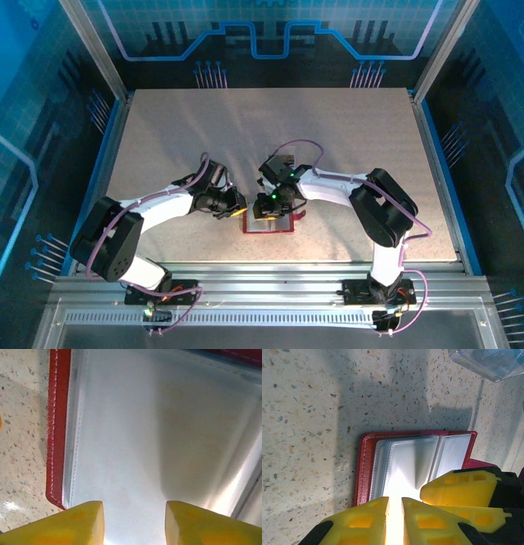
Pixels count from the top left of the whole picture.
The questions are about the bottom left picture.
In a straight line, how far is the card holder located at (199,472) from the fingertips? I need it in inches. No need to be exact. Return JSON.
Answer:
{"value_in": 1}
